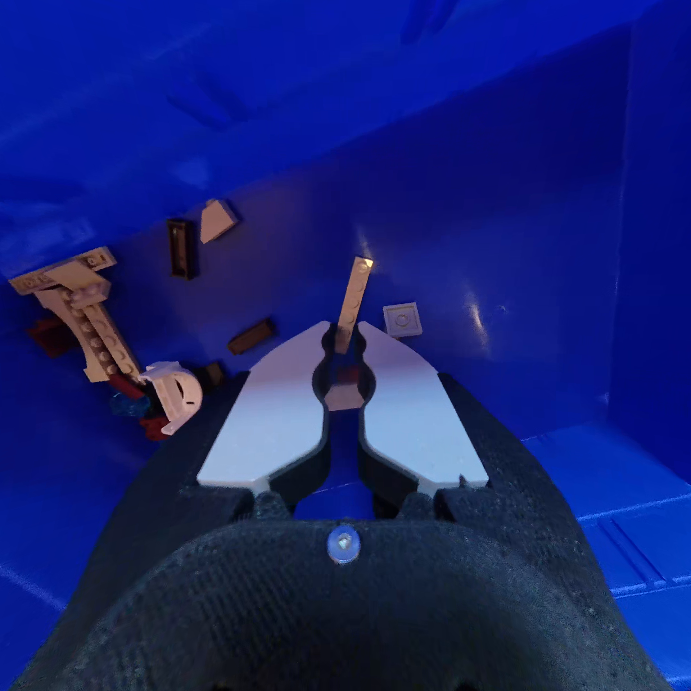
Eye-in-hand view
- Check whether the blue bin at <448, 187> lies at a greater depth than the grey square tile at <402, 319>. Write 1 for yes and 0 for no.
- 0
- Guess how far the tan one-stud-wide plate at <353, 299> is from the lens.
- 5.4 inches
- i need the depth for the spot at <275, 141>
- 3.4 inches
- Tell me whether the spot at <186, 166> is closer to the camera than the spot at <647, 287>. Write 1 for yes and 0 for no.
- 1
- How do the spot at <624, 41> and the spot at <603, 260> compare, which is closer to the camera?
- The spot at <624, 41>
